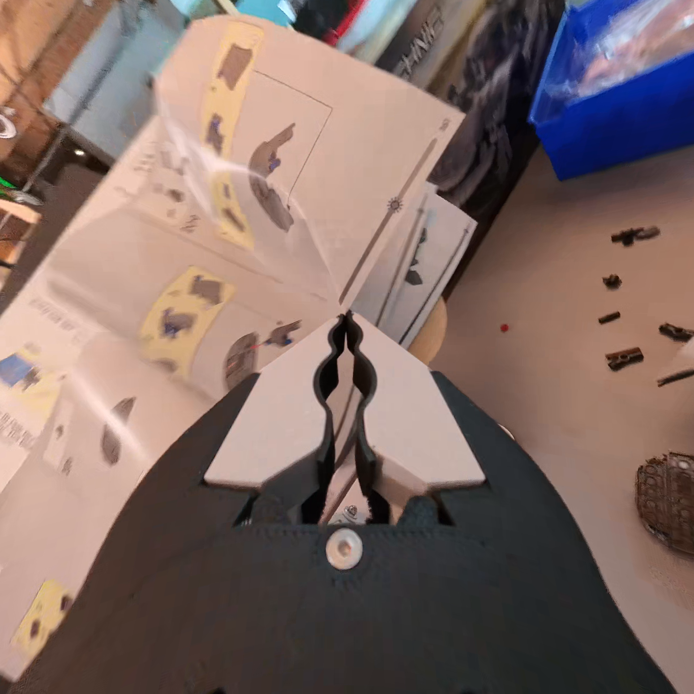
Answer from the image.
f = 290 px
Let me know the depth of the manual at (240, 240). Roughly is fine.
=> roughly 19 centimeters
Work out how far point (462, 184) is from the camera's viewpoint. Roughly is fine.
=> roughly 38 centimeters
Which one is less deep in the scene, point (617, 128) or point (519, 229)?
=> point (617, 128)
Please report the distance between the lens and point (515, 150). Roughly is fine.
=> roughly 42 centimeters
